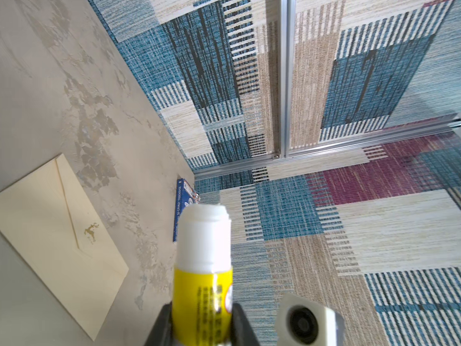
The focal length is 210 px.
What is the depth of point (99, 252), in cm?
32.9
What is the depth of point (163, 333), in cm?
7.1
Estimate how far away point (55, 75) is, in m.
0.308
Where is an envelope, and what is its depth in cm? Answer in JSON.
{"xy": [42, 212], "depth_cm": 25.4}
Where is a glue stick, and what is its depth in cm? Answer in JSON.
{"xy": [202, 298], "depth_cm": 7.6}
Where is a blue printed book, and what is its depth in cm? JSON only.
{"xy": [187, 196], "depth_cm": 68.8}
